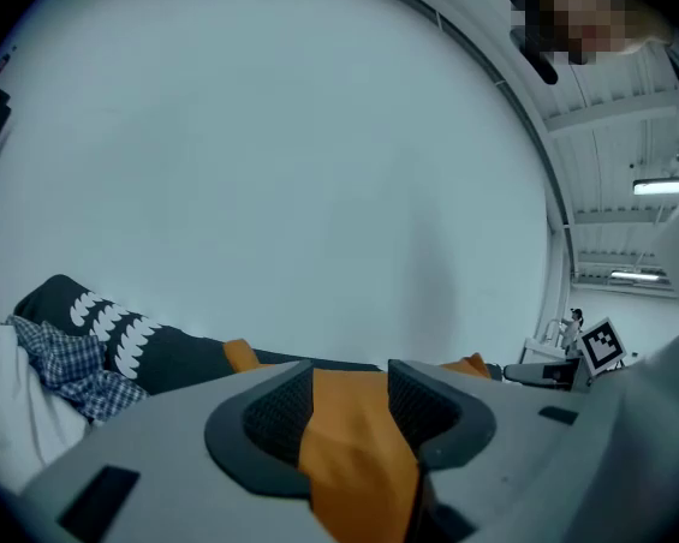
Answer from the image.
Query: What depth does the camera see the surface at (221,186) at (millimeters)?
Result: Its depth is about 281 mm.
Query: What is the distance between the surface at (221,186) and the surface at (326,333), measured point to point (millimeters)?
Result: My estimate is 342 mm.
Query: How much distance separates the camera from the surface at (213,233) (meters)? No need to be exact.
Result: I'd say 0.28 m.
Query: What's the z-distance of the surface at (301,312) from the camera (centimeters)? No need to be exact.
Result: Roughly 34 cm from the viewpoint.
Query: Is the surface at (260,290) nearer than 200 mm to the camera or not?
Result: no
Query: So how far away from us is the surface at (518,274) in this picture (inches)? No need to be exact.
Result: It's roughly 28 in from the lens.
